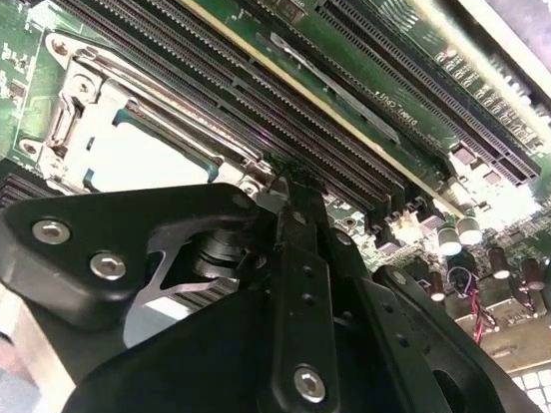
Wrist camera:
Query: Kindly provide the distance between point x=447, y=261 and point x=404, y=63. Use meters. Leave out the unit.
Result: 0.099
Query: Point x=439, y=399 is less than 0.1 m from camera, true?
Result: yes
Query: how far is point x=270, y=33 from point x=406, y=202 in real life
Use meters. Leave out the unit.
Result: 0.073
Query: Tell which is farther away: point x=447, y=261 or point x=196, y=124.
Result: point x=447, y=261
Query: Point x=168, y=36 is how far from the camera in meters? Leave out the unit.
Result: 0.122
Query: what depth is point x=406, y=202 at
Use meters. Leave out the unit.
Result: 0.140
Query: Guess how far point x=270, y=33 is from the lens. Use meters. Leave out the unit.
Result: 0.112
